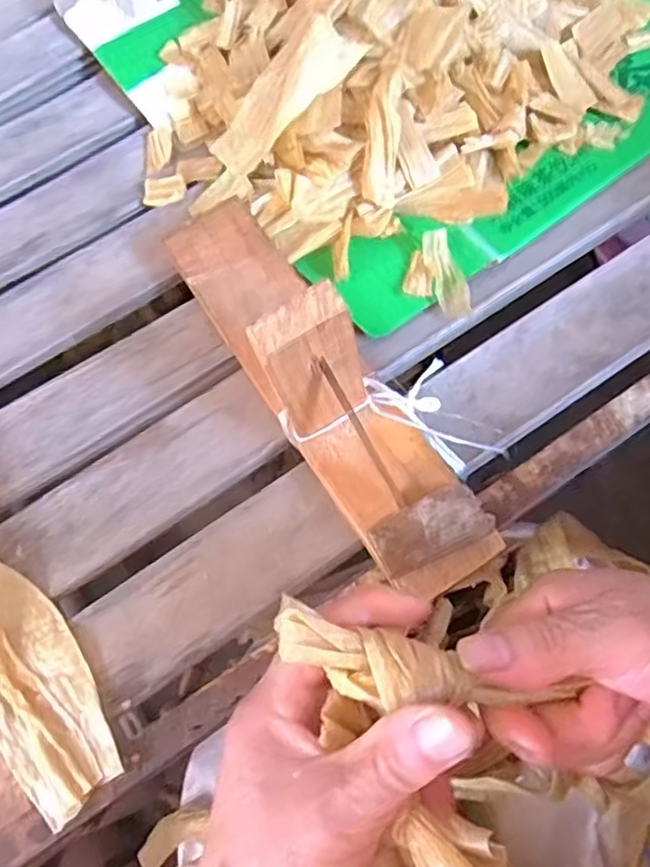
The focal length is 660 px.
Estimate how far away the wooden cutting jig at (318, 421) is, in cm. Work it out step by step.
Edge pixels: (206, 214), (462, 583)
Actual size ≈ 23.2 cm
Size in the image = √((462 - 206)² + (583 - 214)²) = 449 px
Depth = focal length × actual size / size in the image = 660 × 23.2 / 449 = 34.1 cm
